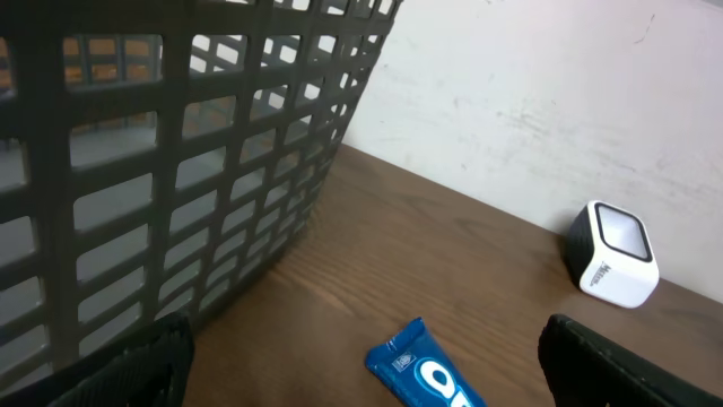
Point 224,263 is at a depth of 23.2 cm.
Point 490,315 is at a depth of 38.2 cm.
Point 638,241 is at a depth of 47.6 cm.
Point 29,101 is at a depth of 7.9 cm.
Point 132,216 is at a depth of 12.6 cm.
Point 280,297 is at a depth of 31.4 cm.
